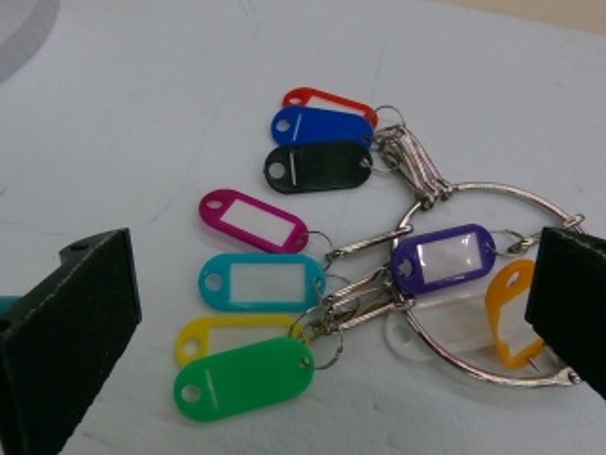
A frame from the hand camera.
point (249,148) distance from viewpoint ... 19.0 cm
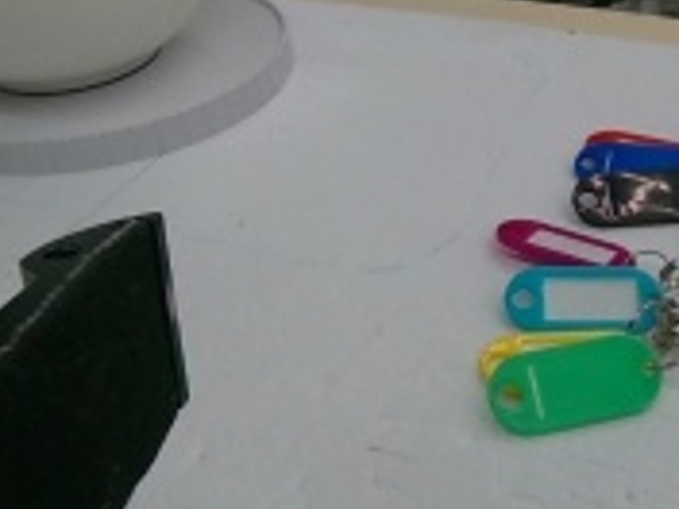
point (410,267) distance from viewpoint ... 27.3 cm
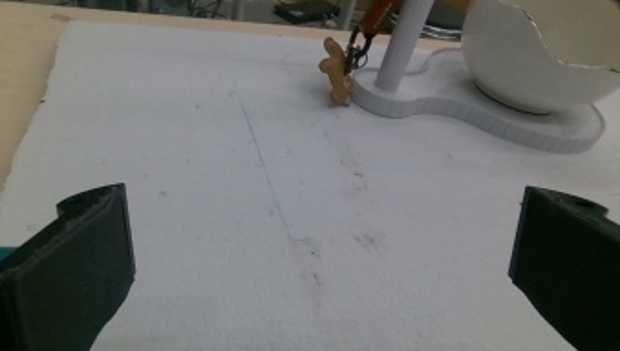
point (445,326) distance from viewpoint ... 19.1 cm
